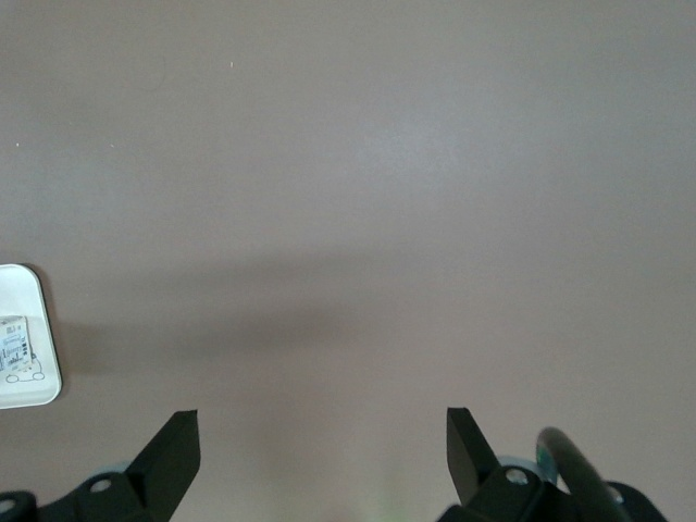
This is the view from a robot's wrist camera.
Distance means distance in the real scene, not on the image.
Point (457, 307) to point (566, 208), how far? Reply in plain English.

Going straight from point (457, 307) to point (566, 208) covers 20.6 cm.

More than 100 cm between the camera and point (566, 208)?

No

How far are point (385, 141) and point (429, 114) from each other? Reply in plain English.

The distance of point (385, 141) from point (429, 114) is about 6.9 cm.

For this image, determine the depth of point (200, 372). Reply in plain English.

The photo places point (200, 372) at a depth of 63.9 cm.

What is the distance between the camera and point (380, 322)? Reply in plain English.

The range from the camera to point (380, 322) is 62.1 cm.

